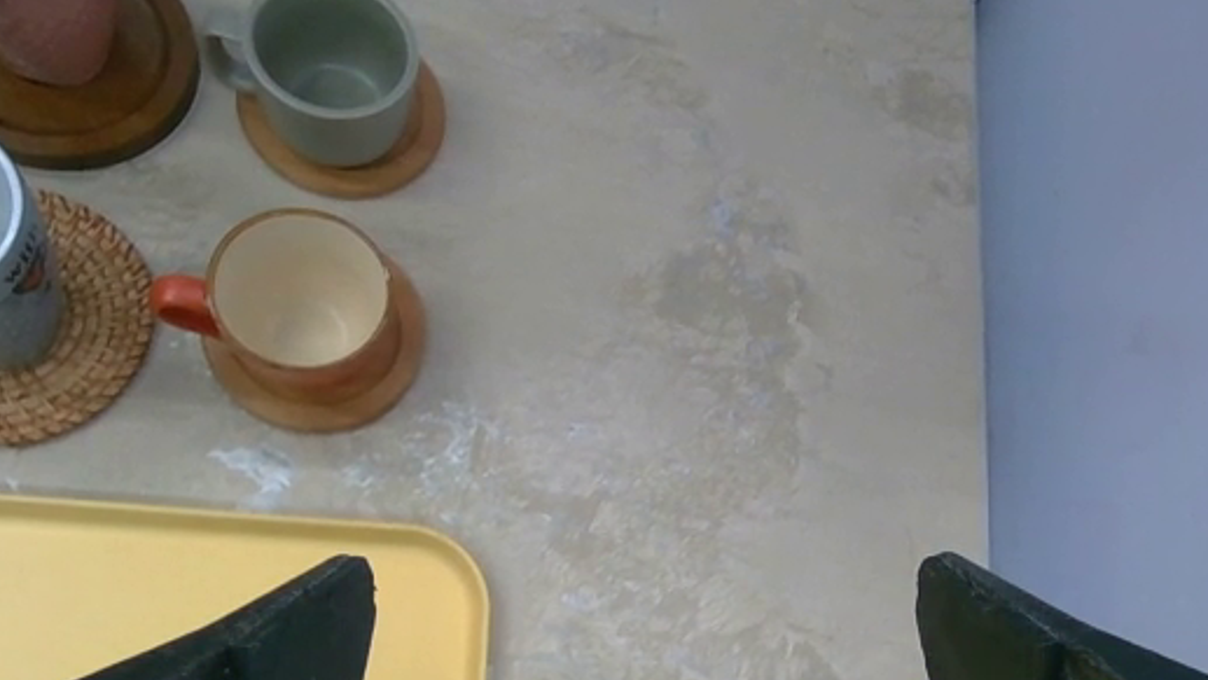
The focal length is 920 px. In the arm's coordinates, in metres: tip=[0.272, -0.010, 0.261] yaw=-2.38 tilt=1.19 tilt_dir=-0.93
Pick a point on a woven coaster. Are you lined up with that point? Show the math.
Woven coaster: at (68, 347)
Spot straight below the gripper: (482, 670)
Error right in the picture ≈ -0.168 m
Error up in the picture ≈ 0.123 m
Picture right, in the arm's axes = (cos(yaw), sin(yaw)) = (cos(-2.38), sin(-2.38)) = (-0.724, -0.690)
Picture up, in the arm's axes = (-sin(yaw), cos(yaw)) = (0.690, -0.724)
Move = error right * picture right + error up * picture up = -0.168 * (-0.724, -0.690) + 0.123 * (0.690, -0.724) = (0.207, 0.027) m
Target = tip + move = (0.272, -0.010) + (0.207, 0.027) = (0.479, 0.017) m
Distance to move = sqrt(0.207^2 + 0.027^2) = 0.209 m
Lined up (within 0.02 m)? 0.209 >= 0.02, so no
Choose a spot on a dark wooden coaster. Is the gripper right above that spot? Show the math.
Dark wooden coaster: at (122, 108)
Spot straight below the gripper: (482, 670)
Error right in the picture ≈ -0.162 m
Error up in the picture ≈ 0.228 m
Picture right, in the arm's axes = (cos(yaw), sin(yaw)) = (cos(-2.38), sin(-2.38)) = (-0.724, -0.690)
Picture up, in the arm's axes = (-sin(yaw), cos(yaw)) = (0.690, -0.724)
Move = error right * picture right + error up * picture up = -0.162 * (-0.724, -0.690) + 0.228 * (0.690, -0.724) = (0.275, -0.053) m
Target = tip + move = (0.272, -0.010) + (0.275, -0.053) = (0.547, -0.063) m
Distance to move = sqrt(0.275^2 + (-0.053)^2) = 0.280 m
Lined up (within 0.02 m)? 0.280 >= 0.02, so no
